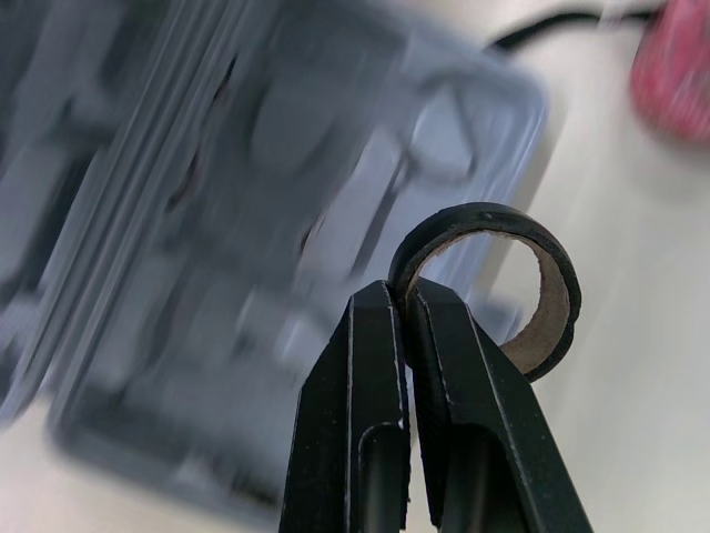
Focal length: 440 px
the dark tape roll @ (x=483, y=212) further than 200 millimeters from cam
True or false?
false
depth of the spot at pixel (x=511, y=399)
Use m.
0.062
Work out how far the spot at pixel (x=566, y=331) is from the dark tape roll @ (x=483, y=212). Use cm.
2.9
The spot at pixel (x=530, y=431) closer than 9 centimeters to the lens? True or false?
true
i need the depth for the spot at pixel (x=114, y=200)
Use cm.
14.6
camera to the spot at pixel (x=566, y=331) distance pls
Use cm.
8.4
